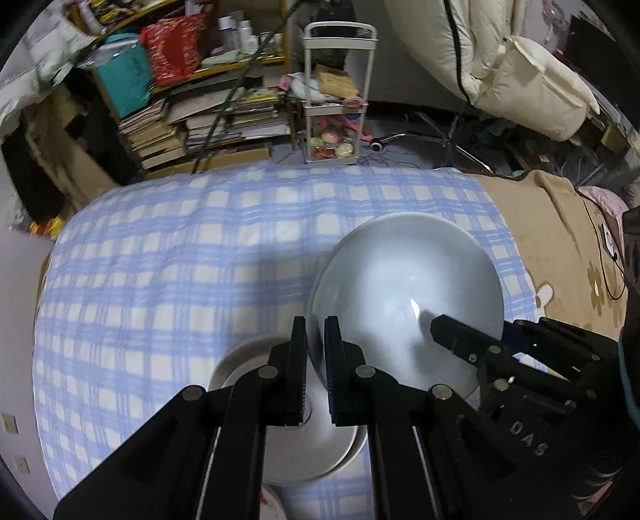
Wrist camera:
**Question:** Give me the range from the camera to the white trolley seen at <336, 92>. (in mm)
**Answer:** 605 mm

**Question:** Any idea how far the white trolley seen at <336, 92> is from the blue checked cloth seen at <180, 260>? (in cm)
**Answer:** 63.9 cm

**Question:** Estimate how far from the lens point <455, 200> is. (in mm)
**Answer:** 330 mm

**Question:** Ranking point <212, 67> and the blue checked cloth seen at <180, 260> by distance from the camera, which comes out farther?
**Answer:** Point <212, 67>

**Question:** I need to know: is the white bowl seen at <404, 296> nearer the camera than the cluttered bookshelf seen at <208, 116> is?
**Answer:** Yes

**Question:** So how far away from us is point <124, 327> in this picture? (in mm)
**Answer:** 233 mm

